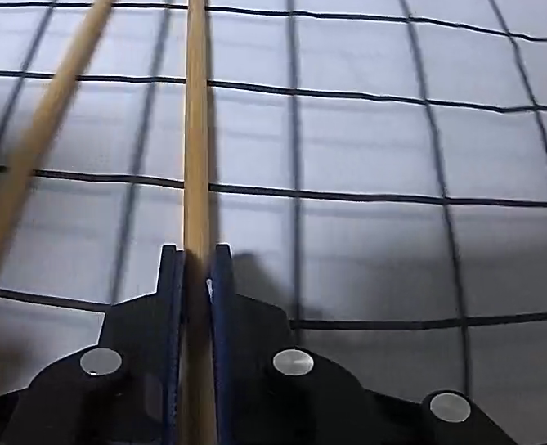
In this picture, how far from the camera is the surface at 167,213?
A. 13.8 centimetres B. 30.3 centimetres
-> A
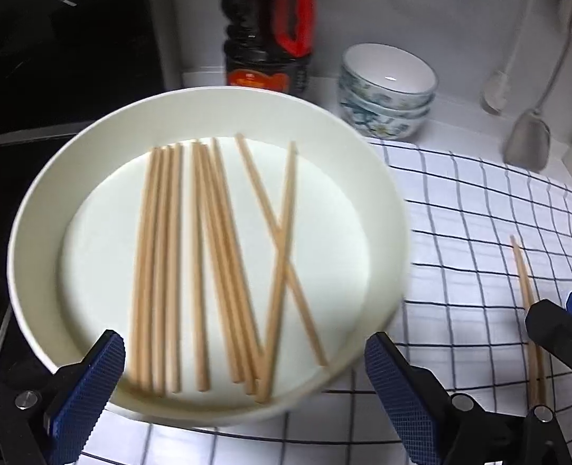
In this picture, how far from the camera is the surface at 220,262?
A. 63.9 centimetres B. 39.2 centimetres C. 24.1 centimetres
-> C
